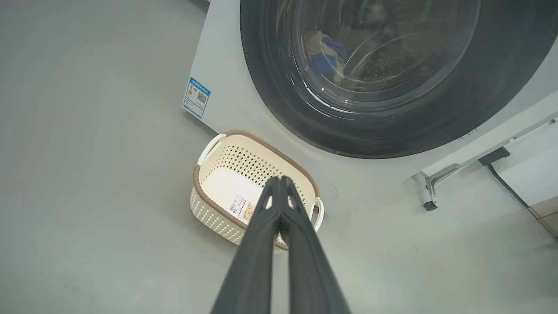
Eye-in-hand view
The spot at (180, 79) has a depth from the camera of 0.769 m.
Along the camera's viewing axis, the spot at (423, 230) is 0.991 m out.
Relative to the camera, the spot at (153, 232) sits at a depth of 0.451 m.
Between the spot at (267, 99) and the spot at (478, 93), the one more in the foreground is the spot at (478, 93).
Of the spot at (45, 224) and the spot at (203, 51), the more remote from the camera is the spot at (203, 51).
The direct distance between the spot at (423, 230) and the spot at (478, 93) works out to 0.873 m.
